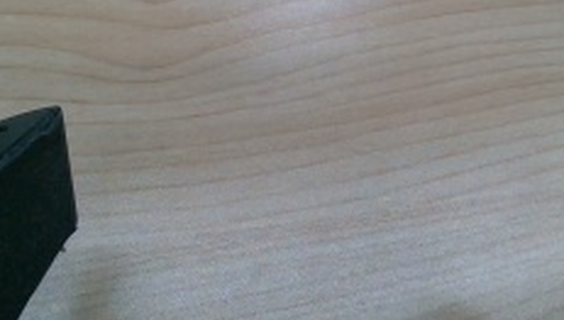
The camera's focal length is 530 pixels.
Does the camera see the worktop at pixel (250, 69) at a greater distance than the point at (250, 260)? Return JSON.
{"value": true}
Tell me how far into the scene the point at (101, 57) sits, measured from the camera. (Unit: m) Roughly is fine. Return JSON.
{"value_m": 0.14}
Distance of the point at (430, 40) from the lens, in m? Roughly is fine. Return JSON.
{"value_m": 0.15}
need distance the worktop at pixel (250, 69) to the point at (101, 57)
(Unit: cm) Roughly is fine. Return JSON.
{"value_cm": 4}
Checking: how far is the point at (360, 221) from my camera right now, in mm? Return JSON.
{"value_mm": 121}
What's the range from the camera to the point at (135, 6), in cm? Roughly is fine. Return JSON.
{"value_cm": 15}
